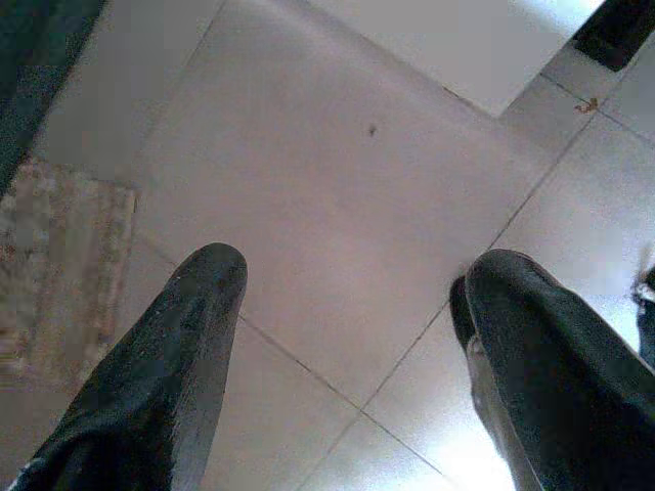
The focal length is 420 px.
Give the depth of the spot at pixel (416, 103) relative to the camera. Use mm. About 636 millimetres.
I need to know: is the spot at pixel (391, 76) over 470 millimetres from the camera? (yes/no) Yes.
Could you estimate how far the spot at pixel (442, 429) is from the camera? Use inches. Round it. Looks like 26 inches.
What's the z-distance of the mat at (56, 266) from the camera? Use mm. Looks like 775 millimetres.
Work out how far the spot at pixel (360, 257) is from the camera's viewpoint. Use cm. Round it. The depth is 66 centimetres.
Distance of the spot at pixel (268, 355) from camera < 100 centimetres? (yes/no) Yes.
